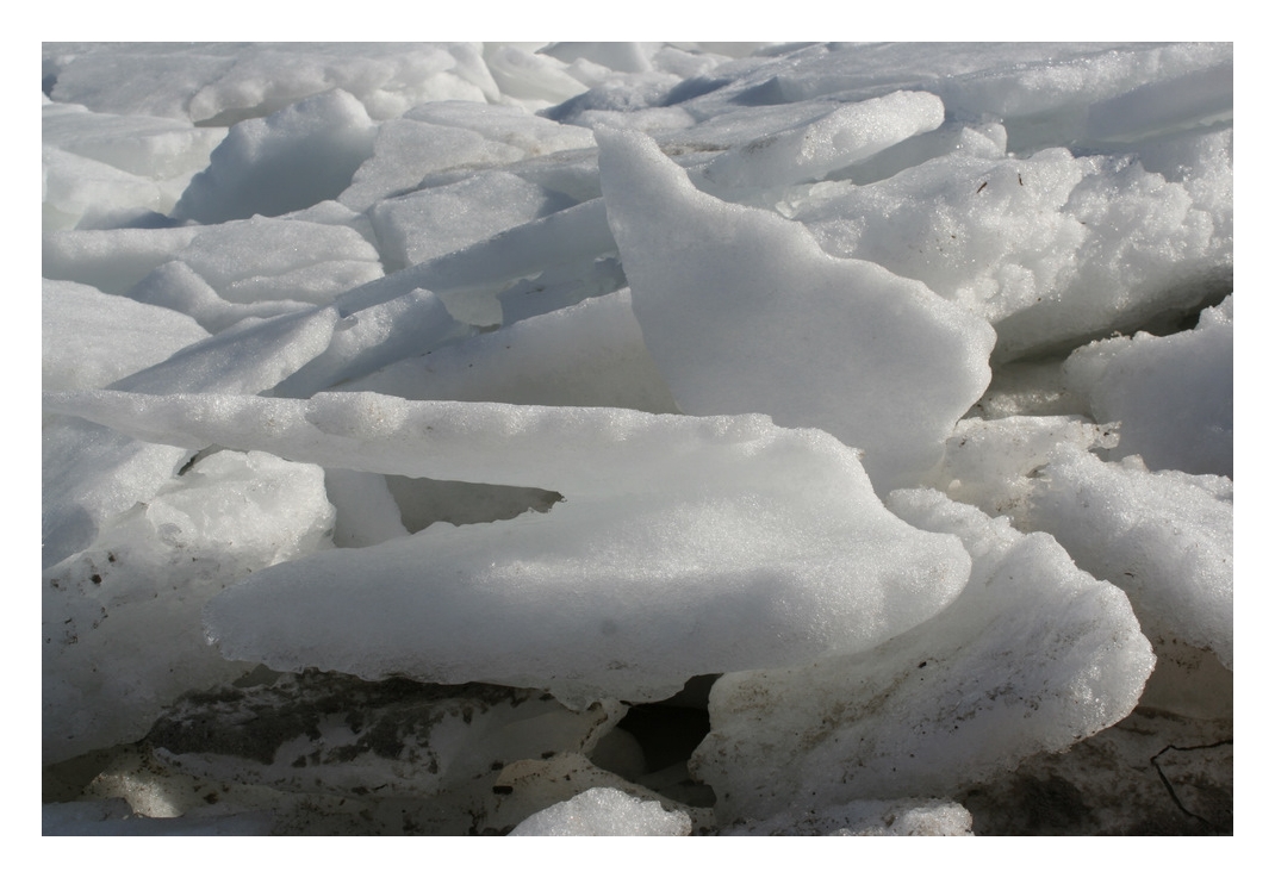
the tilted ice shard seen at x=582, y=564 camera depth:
172 cm
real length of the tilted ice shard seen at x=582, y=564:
105 cm
